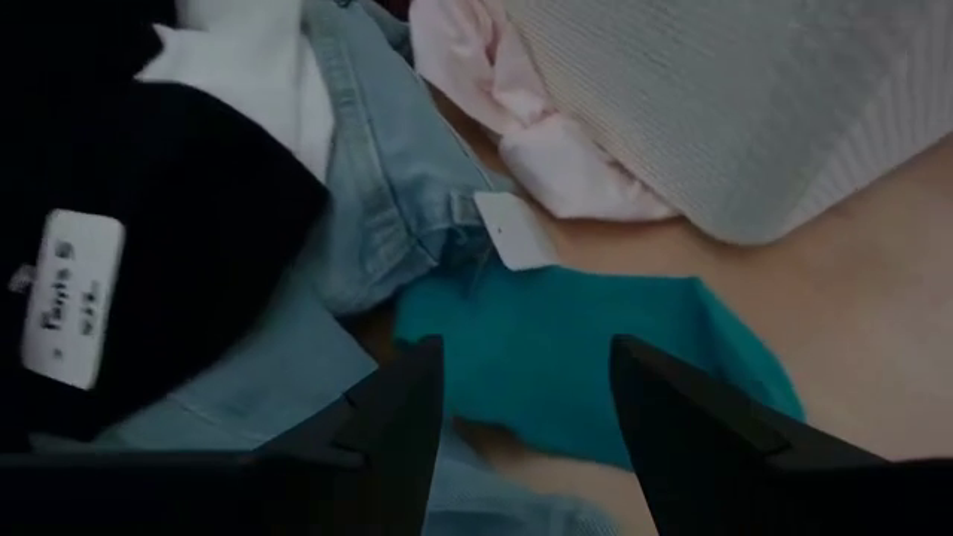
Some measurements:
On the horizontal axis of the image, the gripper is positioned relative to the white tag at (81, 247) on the right.
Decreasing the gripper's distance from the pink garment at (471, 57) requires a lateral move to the left.
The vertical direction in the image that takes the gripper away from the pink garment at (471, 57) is down.
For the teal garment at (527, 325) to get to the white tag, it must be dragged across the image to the left.
